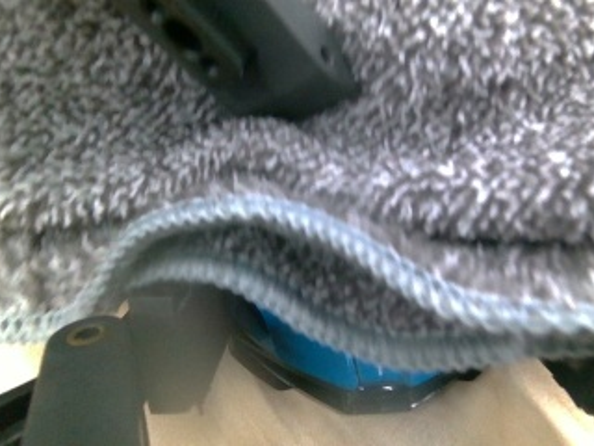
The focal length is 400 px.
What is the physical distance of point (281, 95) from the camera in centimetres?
7.3

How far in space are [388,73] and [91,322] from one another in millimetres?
62

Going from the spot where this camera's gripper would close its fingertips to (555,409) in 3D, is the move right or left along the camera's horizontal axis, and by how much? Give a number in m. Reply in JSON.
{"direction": "right", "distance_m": 0.035}

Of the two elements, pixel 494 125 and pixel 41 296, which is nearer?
pixel 494 125

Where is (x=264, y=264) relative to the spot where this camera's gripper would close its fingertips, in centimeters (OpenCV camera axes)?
(-2.5, 0.1, -4.1)

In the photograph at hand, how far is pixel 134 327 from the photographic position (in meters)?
0.07

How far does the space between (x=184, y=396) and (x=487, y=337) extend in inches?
2.12

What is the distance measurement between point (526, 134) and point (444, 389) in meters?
0.05

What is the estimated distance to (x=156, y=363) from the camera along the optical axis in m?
0.07

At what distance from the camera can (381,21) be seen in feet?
0.21

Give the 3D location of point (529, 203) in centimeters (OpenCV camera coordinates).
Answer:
(3.4, -0.3, 5.6)

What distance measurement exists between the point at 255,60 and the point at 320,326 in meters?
0.05

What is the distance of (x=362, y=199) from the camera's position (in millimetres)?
63

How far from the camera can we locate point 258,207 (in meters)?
0.07

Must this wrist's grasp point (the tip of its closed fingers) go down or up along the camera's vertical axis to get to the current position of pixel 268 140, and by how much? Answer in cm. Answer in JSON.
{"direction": "up", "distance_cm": 2.0}

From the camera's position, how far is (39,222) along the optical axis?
0.08 meters

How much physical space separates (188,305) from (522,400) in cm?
7.0

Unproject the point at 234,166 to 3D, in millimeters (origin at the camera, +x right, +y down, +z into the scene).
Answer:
(-10, -10, 71)

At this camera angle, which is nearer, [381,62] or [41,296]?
[381,62]

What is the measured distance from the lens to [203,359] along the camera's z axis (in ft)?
0.26

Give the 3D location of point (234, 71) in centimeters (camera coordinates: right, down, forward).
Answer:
(-1.0, -2.6, 6.9)

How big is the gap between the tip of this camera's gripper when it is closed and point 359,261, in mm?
51

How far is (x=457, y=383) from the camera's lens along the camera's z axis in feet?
0.27
